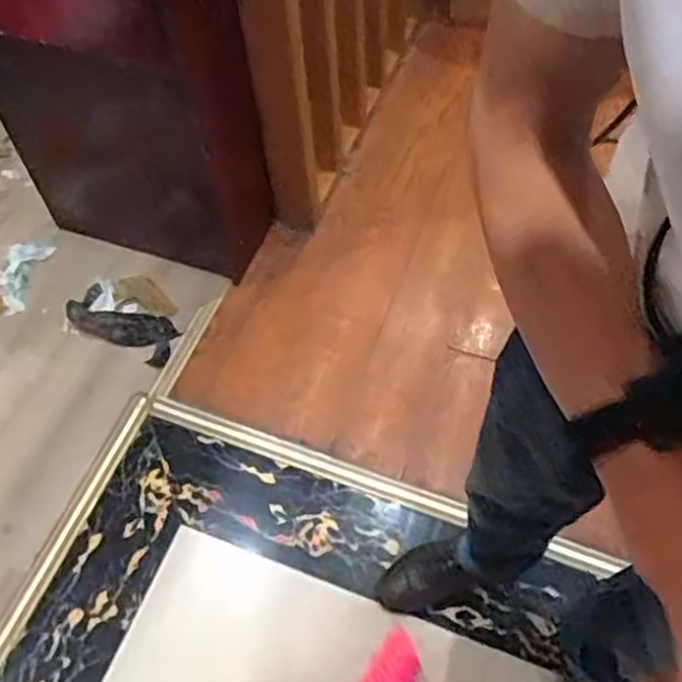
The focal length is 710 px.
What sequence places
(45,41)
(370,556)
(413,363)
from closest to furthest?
(45,41) → (370,556) → (413,363)

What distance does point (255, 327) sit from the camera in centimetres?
159.8

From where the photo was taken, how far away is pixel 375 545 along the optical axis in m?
1.352

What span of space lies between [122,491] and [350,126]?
1.041 metres

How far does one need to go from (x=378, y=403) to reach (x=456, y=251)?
401 millimetres

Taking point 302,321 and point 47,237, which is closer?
point 302,321

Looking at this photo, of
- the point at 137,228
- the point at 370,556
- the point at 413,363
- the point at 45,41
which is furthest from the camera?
the point at 137,228

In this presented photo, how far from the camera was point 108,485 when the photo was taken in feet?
4.720

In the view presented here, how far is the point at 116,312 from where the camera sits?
1.608 m

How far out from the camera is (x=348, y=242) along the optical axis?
1624mm

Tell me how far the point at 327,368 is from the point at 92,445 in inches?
20.15

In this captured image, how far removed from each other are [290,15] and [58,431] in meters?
0.998

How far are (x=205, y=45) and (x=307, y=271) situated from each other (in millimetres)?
531

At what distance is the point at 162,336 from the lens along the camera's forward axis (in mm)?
1609

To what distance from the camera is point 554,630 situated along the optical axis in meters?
1.278

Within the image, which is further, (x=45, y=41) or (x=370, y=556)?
(x=370, y=556)

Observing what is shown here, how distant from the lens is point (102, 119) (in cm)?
145.8

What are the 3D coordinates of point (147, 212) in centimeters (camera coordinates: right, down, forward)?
(-49.2, -32.9, 178.8)

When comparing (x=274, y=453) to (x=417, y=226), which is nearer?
(x=274, y=453)

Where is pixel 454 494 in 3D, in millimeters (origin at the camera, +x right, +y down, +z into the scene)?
(211, 281, 1365)

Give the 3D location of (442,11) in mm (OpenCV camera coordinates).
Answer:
(318, -1040, 2162)

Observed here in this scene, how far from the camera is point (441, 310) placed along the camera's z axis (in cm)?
155.8

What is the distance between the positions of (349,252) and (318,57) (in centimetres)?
45.4
